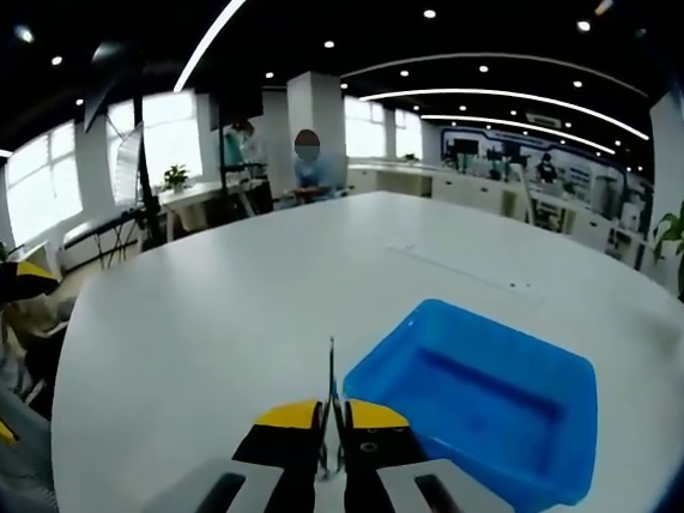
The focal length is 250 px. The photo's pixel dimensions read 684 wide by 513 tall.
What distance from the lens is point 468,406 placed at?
153mm

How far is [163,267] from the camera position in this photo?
1.348ft

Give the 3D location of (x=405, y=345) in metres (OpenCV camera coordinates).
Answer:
(0.050, 0.069, 0.185)

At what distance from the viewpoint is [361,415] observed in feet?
0.27

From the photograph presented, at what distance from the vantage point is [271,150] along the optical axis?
4.32 m

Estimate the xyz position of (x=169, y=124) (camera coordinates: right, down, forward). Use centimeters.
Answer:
(-275.6, -225.4, 302.0)

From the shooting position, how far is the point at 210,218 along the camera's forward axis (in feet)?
7.70

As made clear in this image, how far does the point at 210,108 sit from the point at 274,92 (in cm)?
318.9

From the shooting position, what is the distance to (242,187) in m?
1.97

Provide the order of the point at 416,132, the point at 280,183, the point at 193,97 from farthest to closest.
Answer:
the point at 416,132, the point at 280,183, the point at 193,97

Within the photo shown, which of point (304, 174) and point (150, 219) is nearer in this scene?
point (150, 219)

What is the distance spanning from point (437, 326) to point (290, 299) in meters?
0.18

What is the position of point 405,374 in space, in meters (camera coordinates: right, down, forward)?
(0.054, 0.097, 0.190)

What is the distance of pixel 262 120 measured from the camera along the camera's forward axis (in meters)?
4.05

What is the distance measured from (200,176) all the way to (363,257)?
14.142ft

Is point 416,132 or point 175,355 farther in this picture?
point 416,132

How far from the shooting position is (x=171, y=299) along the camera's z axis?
305 millimetres

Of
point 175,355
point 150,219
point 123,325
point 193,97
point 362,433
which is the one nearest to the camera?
point 362,433

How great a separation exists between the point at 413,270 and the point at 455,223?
0.34m

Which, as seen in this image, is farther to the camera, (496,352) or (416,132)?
(416,132)

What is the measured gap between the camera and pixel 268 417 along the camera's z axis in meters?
0.08

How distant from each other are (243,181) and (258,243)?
1800 millimetres

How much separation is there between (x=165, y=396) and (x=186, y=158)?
4.45 m
